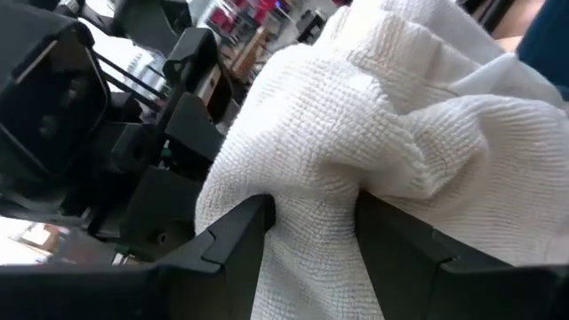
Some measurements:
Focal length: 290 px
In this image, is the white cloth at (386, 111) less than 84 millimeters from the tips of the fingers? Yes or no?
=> yes
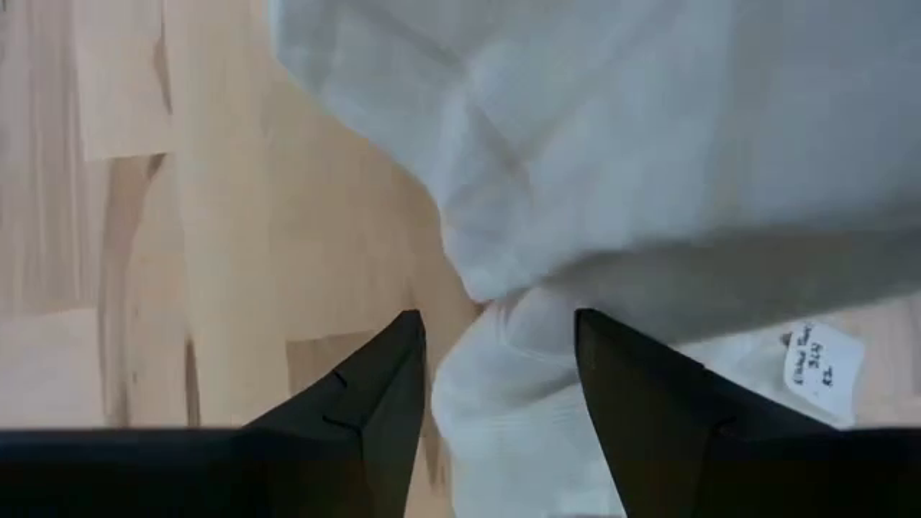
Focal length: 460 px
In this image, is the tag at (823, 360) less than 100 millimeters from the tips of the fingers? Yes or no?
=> no
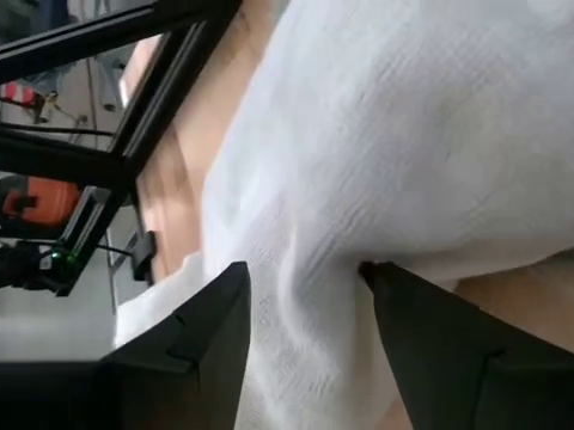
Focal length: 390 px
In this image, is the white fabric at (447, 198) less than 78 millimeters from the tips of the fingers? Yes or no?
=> yes
